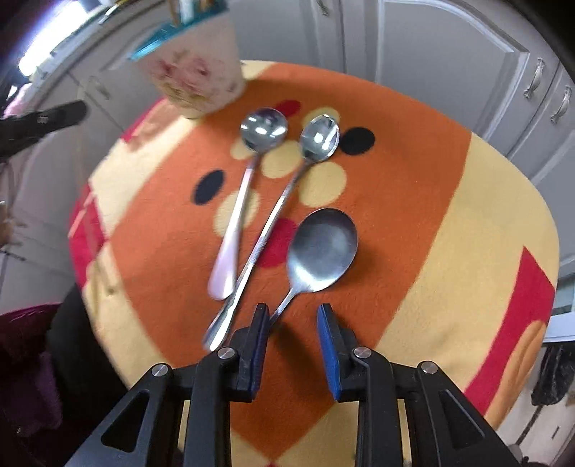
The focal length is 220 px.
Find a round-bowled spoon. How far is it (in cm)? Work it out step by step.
Position in the image: (322, 252)
Edge pixels: (287, 258), (335, 281)
Size in the image = √((335 − 287)² + (281 − 258)²) = 53 px
Physical size ≈ 3.2 cm
Depth = focal length × physical size ÷ size in the image = 220 × 3.2 ÷ 53 = 13.3 cm
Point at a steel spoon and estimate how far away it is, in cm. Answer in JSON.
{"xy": [264, 128], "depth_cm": 15.8}
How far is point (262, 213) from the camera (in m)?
0.15
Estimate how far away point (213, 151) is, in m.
0.18
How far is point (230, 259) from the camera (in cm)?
14.7
